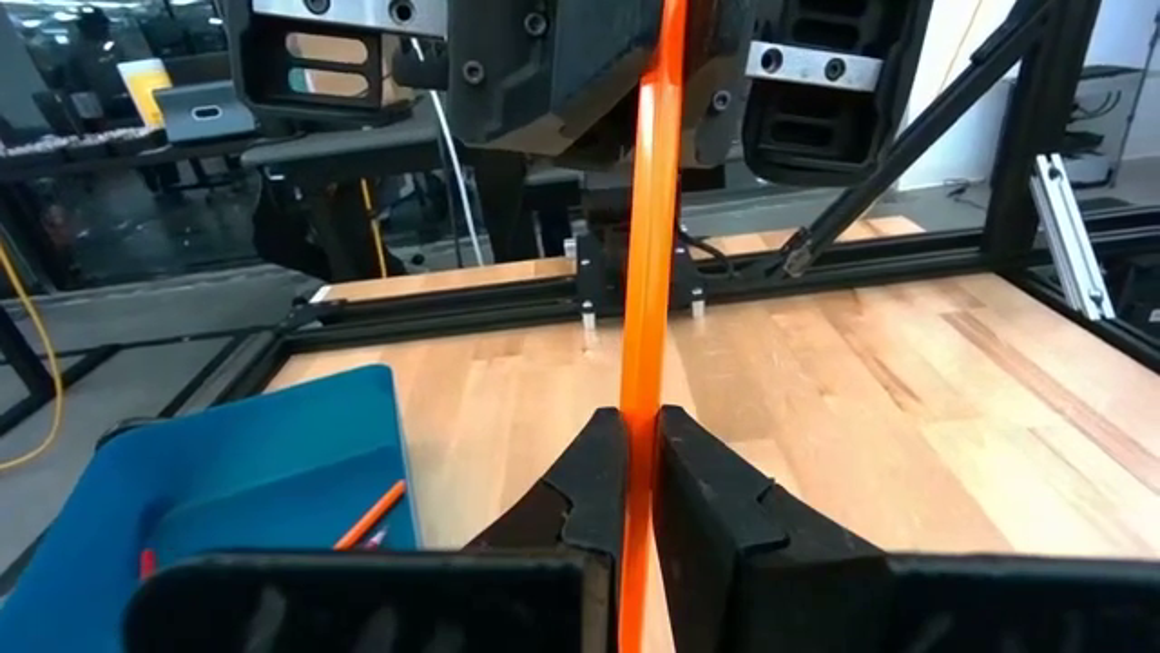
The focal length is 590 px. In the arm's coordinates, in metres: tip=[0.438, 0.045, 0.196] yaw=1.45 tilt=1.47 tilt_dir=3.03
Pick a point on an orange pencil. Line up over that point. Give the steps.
Orange pencil: at (388, 499)
Where the gripper would land: (639, 434)
Gap right in the image ≈ -0.161 m
Gap up in the image ≈ 0.202 m (measured in the arm's xy plane; from this camera angle, the point appears below the landing spot)
Image right, in the arm's axes = (cos(yaw), sin(yaw)) = (cos(1.45), sin(1.45)) = (0.121, 0.993)
Image up, in the arm's axes = (-sin(yaw), cos(yaw)) = (-0.993, 0.121)
Move = gap right × image right + gap up × image up = -0.161 × (0.121, 0.993) + 0.202 × (-0.993, 0.121) = (-0.220, -0.135) m
New position = tip + move = (0.438, 0.045) + (-0.220, -0.135) = (0.218, -0.090) m
Length of the move = √((-0.220)² + (-0.135)²) = 0.258 m
Lined up before the move (within 0.02 m)? 0.258 ≥ 0.02, so no
